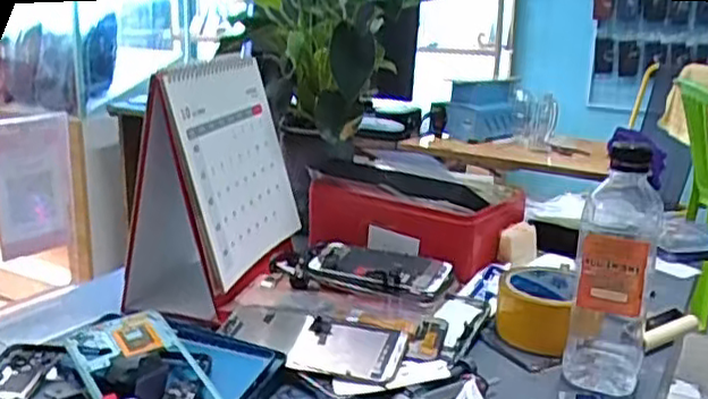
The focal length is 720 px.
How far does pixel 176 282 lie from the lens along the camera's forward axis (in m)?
0.746

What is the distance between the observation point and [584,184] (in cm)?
143.0

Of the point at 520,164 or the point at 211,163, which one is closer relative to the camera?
the point at 211,163

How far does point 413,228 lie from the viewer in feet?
2.525

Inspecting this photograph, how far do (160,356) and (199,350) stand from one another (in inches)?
1.62

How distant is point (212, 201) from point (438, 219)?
0.236 m

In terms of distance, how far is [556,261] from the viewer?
0.788m

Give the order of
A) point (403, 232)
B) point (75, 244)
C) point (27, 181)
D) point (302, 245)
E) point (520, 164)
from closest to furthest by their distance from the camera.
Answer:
point (27, 181), point (403, 232), point (302, 245), point (520, 164), point (75, 244)

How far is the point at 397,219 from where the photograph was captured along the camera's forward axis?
2.575 ft

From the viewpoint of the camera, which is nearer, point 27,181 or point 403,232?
point 27,181

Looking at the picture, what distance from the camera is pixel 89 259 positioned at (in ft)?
7.446

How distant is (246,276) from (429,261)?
186 mm

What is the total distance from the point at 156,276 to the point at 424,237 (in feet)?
0.951

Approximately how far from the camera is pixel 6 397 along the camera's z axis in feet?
1.649

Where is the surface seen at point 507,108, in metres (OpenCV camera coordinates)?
(0.363, -0.215, 1.694)

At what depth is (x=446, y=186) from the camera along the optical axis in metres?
0.789

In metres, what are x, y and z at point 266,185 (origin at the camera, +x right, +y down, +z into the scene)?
(-0.097, -0.016, 0.794)

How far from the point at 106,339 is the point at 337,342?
0.188 m

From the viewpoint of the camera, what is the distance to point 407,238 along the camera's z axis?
2.512 feet

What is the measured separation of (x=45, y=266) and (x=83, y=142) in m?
0.414

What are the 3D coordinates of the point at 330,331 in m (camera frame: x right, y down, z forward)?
(-0.020, 0.114, 0.617)

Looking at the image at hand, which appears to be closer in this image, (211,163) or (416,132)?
(211,163)

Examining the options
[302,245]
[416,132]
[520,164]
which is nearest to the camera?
[302,245]
